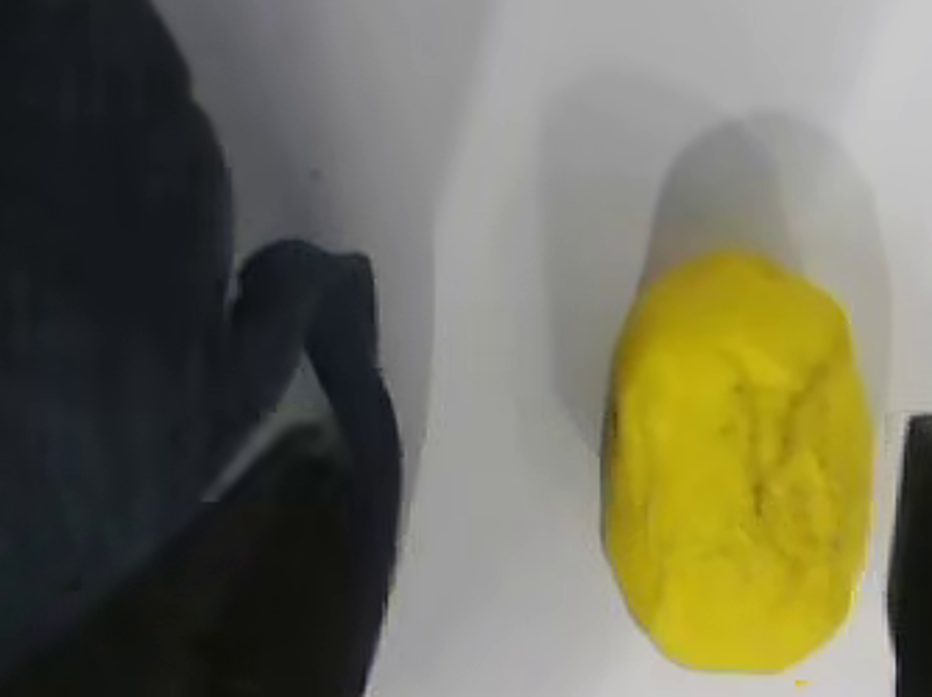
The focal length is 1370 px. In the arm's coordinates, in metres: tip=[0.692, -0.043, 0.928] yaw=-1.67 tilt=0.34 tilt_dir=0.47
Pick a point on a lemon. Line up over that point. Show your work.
Lemon: at (743, 453)
Going straight down, the gripper lands at: (722, 284)
Offset right in the picture ≈ 0.005 m
Offset up in the picture ≈ -0.025 m
Picture right, in the arm's axes = (cos(yaw), sin(yaw)) = (cos(-1.67), sin(-1.67)) = (-0.099, -0.995)
Picture up, in the arm's axes = (-sin(yaw), cos(yaw)) = (0.995, -0.099)
Move = offset right × picture right + offset up × picture up = 0.005 × (-0.099, -0.995) + (-0.025) × (0.995, -0.099) = (-0.025, -0.003) m
Goal = tip + move = (0.692, -0.043) + (-0.025, -0.003) = (0.667, -0.046) m
Length of the move = √((-0.025)² + (-0.003)²) = 0.025 m
Already lined up (within 0.02 m)? 0.025 ≥ 0.02, so no
